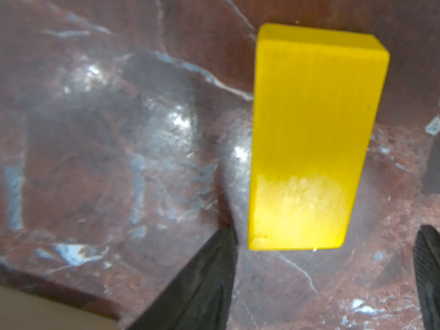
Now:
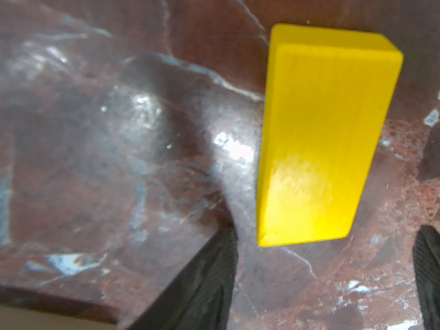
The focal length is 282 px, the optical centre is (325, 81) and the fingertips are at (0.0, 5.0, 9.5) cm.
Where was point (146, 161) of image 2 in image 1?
[144, 156]
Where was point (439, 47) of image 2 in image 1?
[437, 50]
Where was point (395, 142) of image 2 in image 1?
[395, 150]
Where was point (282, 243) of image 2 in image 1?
[273, 248]
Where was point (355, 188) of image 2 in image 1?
[346, 193]
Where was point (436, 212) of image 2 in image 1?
out of view
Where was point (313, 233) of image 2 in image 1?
[306, 240]
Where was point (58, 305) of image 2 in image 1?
[64, 295]
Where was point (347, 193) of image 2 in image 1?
[338, 198]
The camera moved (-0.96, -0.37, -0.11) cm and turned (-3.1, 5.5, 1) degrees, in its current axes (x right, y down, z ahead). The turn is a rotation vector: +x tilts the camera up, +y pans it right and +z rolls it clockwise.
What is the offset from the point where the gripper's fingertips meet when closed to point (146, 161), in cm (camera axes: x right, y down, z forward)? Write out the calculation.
Match in image 1: (144, 156)
Lens distortion: small
Without the rotation = (144, 156) rotated by (3.1, -5.5, -1) degrees = (107, 148)
Shift in x = 107 − 146 = -39 px
Pixels from centre = 107 − 325 = -218 px
Depth = (focal length × move right − pixels from centre × move ahead) / shift = (282 × (-0.96) − (-218) × (-0.11)) / (-39) = (-270.72 − 23.98) / (-39) = -294.7 / (-39) = 7.6 cm
Right of the camera = (x − centre x) × depth / focal length = (146 − 325) × 7.6 / 282 = -4.8 cm
Down from the camera = (y − centre y) × depth / focal length = (161 − 81) × 7.6 / 282 = 2.2 cm
From the fingertips = (right, down, depth) − fingertips = (-4.8, 2.2, 7.6) − (0.0, 5.0, 9.5) = (-4.8, -2.8, -1.9) cm
Is that point where the fingertips would close? no
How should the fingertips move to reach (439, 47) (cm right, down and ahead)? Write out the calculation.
Match in image 1: (437, 50)
Lens distortion: small
Without the rotation = (437, 50) rotated by (3.1, -5.5, -1) degrees = (407, 34)
Shift in x = 407 − 439 = -32 px
Pixels from centre = 407 − 325 = 82 px
Depth = (focal length × move right − pixels from centre × move ahead) / shift = (282 × (-0.96) − 82 × (-0.11)) / (-32) = (-270.72 − (-9.02)) / (-32) = -261.7 / (-32) = 8.2 cm
Right of the camera = (x − centre x) × depth / focal length = (439 − 325) × 8.2 / 282 = 3.3 cm
Down from the camera = (y − centre y) × depth / focal length = (47 − 81) × 8.2 / 282 = -1.0 cm
From the fingertips = (right, down, depth) − fingertips = (3.3, -1.0, 8.2) − (0.0, 5.0, 9.5) = (3.3, -6.0, -1.3) cm
Is that point where the fingertips would close? no
